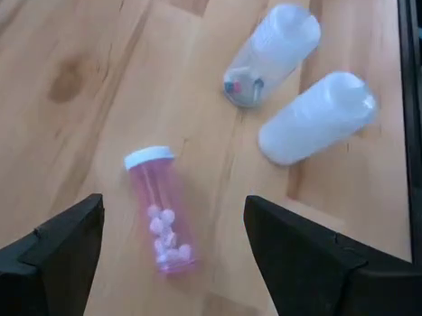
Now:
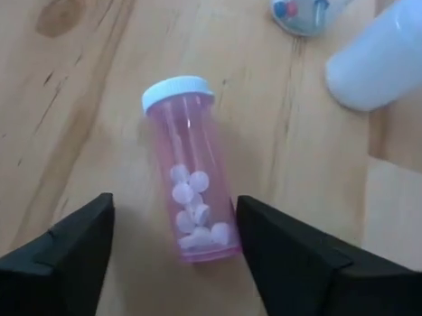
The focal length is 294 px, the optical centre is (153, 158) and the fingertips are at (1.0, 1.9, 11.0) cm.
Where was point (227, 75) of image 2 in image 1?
[187, 136]
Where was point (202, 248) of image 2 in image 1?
[173, 263]
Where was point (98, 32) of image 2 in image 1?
[95, 99]
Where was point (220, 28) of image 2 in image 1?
[184, 100]
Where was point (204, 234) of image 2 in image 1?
[174, 252]
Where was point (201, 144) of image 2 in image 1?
[165, 192]
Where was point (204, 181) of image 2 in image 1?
[171, 216]
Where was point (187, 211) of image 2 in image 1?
[161, 237]
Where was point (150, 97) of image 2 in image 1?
[131, 161]
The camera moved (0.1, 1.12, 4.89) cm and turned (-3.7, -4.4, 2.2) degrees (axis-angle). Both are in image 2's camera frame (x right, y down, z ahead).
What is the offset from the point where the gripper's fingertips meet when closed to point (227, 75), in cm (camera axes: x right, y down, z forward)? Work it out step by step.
Match in image 1: (187, 136)
Lens distortion: small
Corrected for the turn = (187, 136) rotated by (3.7, 4.4, -2.2) degrees = (209, 115)
Disparity in y = 115 - 75 = 40 px
Pixels from centre = 115 - 158 = -43 px
Depth = (focal length · move down - pixels from centre · move ahead) / disparity = (294 · 1.12 - (-43) · 4.89) / 40 = (329.28 - (-210.27)) / 40 = 539.55 / 40 = 13.5 cm
Right of the camera = (x - centre x) · depth / focal length = (227 - 153) · 13.5 / 294 = 3.4 cm
Down from the camera = (y - centre y) · depth / focal length = (75 - 158) · 13.5 / 294 = -3.8 cm
Offset = (right, down, depth) - fingertips = (3.4, -3.8, 13.5) - (1.0, 1.9, 11.0) = (2.4, -5.7, 2.5) cm
Between the fingers? no
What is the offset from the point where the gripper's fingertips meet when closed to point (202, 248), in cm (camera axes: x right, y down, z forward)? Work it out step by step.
Match in image 1: (173, 263)
Lens distortion: too large to triangulate
Estimated depth ≈ 10.0 cm
Right of the camera = (x - centre x) · depth / focal length = (202 - 153) · 10.0 / 294 = 1.7 cm
Down from the camera = (y - centre y) · depth / focal length = (248 - 158) · 10.0 / 294 = 3.1 cm
Offset = (right, down, depth) - fingertips = (1.7, 3.1, 10.0) - (1.0, 1.9, 11.0) = (0.7, 1.2, -1.0) cm
Between the fingers? yes
